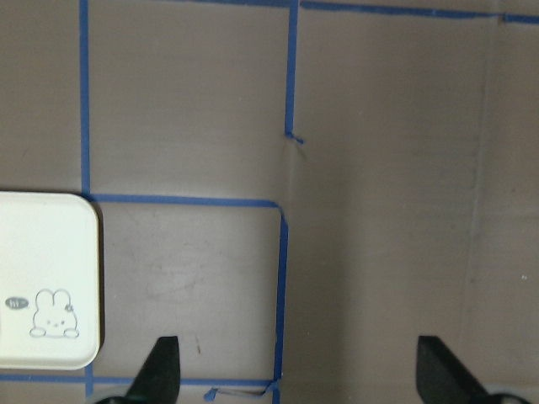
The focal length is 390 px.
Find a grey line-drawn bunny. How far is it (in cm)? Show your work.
Location: (55, 319)
Edge pixels: (54, 336), (55, 291)
Size in pixels = √((55 − 54)² + (336 − 291)²) = 45 px
True size ≈ 5.9 cm
Depth = focal length × true size / size in pixels = 390 × 5.9 / 45 = 51.1 cm
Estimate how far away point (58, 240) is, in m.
0.474
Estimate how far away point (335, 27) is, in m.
0.460
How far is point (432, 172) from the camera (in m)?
0.486
